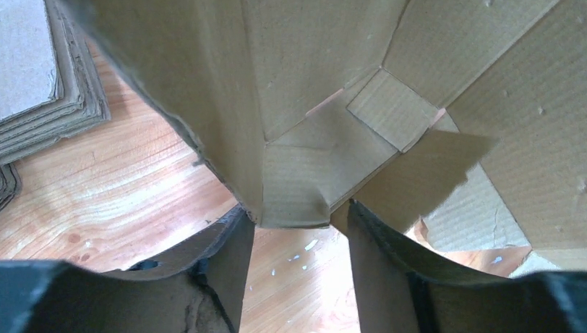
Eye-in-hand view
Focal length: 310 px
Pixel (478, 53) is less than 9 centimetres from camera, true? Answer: no
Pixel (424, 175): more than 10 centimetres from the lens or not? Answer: yes
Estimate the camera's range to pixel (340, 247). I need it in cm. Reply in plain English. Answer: Maybe 18.4 centimetres.
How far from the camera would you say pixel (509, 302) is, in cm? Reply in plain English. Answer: The camera is 3.8 centimetres from pixel (509, 302).
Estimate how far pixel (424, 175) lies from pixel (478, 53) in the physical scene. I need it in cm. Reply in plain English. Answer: About 7.5 centimetres, straight-line.
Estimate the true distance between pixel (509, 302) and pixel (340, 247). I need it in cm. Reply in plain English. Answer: Roughly 14.9 centimetres.
